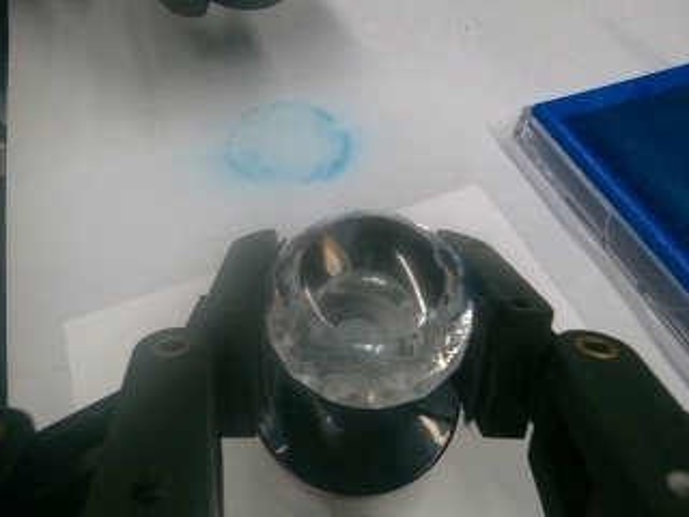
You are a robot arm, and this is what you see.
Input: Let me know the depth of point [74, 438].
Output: 6.2 centimetres
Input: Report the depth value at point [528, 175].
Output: 17.6 centimetres
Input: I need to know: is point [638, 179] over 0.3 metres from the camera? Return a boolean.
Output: false
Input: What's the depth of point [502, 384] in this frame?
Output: 7.8 centimetres
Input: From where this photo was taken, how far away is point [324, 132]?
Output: 18.6 centimetres
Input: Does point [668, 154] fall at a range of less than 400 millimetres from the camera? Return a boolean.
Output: true
